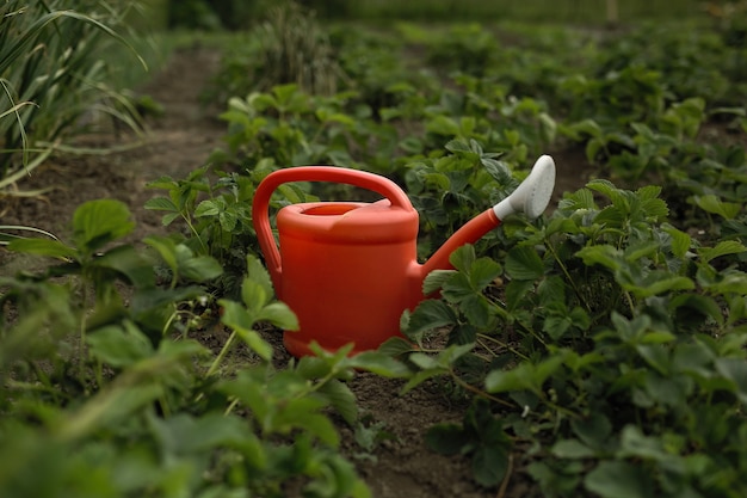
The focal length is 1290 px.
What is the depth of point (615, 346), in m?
1.435
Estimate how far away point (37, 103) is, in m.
2.178
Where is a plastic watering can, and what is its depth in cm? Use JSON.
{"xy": [362, 253], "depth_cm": 164.0}
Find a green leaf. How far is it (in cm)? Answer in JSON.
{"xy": [43, 247], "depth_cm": 144.9}
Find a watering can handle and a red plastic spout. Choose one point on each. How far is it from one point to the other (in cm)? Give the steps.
Watering can handle: at (312, 176), depth ≈ 166.5 cm
Red plastic spout: at (460, 240), depth ≈ 165.3 cm
Difference in the image plane ≈ 20.7 cm
Depth difference = 166.5 − 165.3 = 1.2 cm
Distance = √(difference in the image plane² + depth difference²) = √(20.7² + 1.2²) = 20.7 cm
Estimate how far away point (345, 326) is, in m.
1.672
